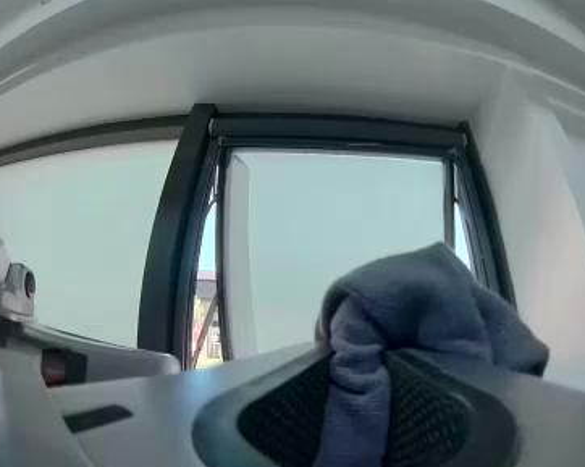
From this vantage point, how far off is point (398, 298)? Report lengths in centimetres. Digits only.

8.7

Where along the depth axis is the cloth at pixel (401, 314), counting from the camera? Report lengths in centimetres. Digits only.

8.6

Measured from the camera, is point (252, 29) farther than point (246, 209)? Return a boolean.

False

